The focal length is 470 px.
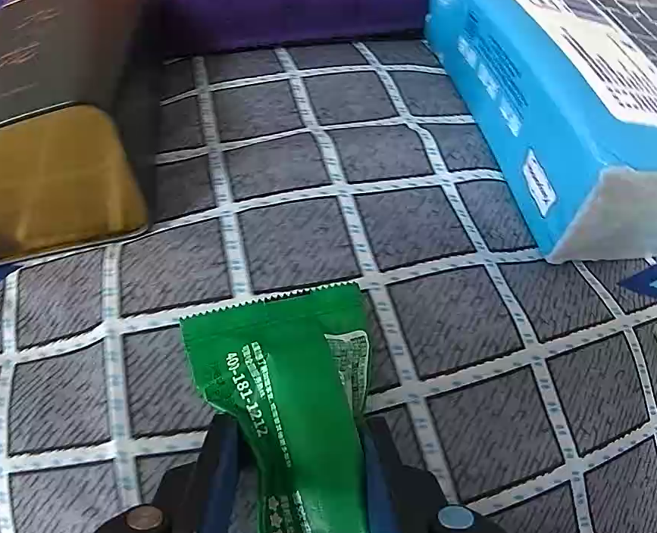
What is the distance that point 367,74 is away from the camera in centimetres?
21.5

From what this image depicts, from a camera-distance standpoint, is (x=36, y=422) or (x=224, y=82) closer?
(x=36, y=422)

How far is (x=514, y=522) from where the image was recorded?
0.11 meters

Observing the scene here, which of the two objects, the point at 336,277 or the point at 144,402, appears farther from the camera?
the point at 336,277

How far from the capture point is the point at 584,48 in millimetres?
152

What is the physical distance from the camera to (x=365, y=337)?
0.13 m

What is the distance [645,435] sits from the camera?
127 mm

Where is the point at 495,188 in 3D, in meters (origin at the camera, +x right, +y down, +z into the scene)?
(0.068, -0.032, 0.180)

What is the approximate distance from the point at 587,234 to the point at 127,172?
153 mm

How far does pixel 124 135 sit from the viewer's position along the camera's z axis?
12.6cm

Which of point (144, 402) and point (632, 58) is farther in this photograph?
point (632, 58)

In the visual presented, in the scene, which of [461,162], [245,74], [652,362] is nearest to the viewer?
[652,362]

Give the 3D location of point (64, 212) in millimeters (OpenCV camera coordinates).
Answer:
(-88, -20, 138)

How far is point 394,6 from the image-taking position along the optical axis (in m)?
0.22

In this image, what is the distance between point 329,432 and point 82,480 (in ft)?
0.23

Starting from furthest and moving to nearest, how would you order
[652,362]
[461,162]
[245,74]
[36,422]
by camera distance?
1. [245,74]
2. [461,162]
3. [652,362]
4. [36,422]

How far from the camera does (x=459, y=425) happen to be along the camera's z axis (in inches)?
4.98

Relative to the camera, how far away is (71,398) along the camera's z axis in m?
0.12

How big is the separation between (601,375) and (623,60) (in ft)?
0.42

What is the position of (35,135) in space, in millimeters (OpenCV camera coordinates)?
(-81, -39, 109)

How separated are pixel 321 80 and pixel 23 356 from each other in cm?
17.3

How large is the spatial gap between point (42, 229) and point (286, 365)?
100mm

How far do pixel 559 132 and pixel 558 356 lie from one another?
7.4cm
